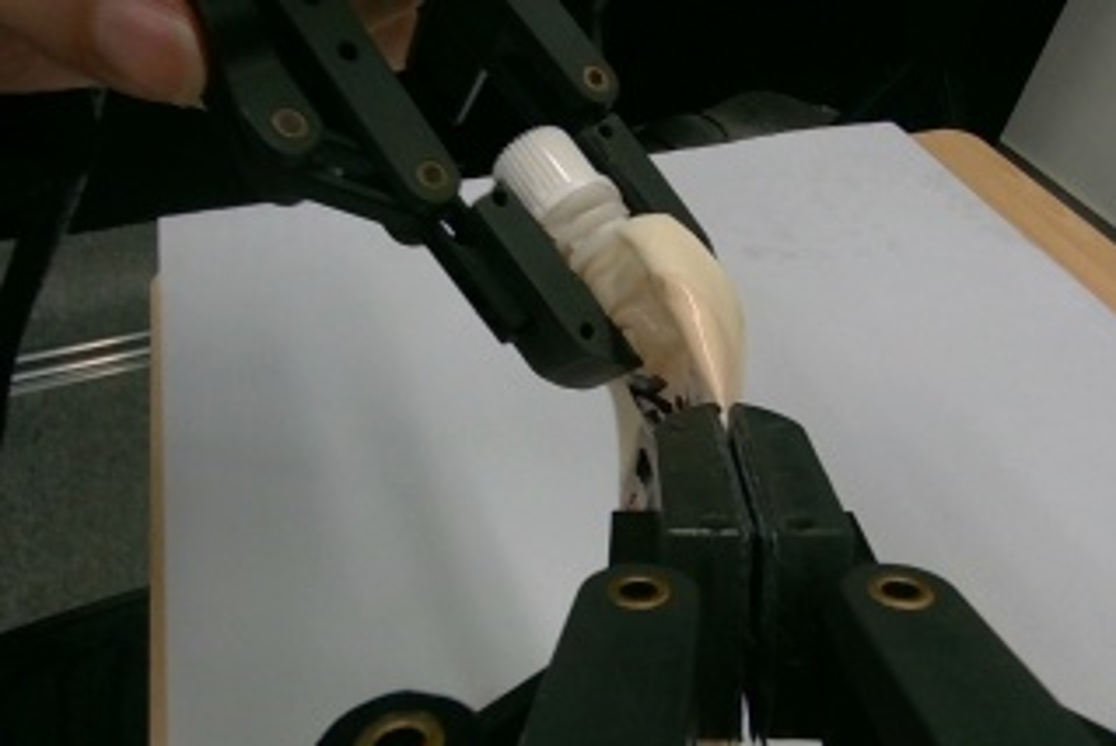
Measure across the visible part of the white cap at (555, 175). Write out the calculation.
Actual size ≈ 1.4 cm
Edge pixels: (527, 204), (579, 152)
Size in pixels = √((579 − 527)² + (204 − 152)²) = 74 px
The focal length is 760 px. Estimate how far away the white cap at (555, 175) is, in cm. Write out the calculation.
Depth = focal length × actual size / size in pixels = 760 × 1.4 / 74 = 14.4 cm
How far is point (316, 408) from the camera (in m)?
0.351
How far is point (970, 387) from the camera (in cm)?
39.2
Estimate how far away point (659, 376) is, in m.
0.125
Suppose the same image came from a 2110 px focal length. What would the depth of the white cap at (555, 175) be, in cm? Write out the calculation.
Depth = focal length × actual size / size in pixels = 2110 × 1.4 / 74 = 39.9 cm
